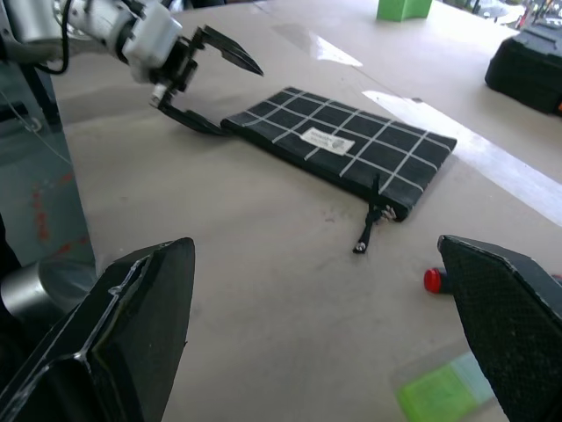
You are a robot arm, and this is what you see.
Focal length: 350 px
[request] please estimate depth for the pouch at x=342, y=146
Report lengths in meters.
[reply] 0.334
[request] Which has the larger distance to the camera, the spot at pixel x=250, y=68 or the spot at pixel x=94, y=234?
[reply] spot at pixel x=250, y=68
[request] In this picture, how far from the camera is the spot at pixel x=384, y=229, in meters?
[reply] 0.270
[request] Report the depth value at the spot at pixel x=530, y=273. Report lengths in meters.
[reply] 0.068
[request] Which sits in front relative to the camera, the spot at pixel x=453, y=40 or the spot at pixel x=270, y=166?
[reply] spot at pixel x=270, y=166
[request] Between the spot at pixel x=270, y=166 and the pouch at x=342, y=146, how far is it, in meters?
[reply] 0.073
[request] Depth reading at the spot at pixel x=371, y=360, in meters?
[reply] 0.199
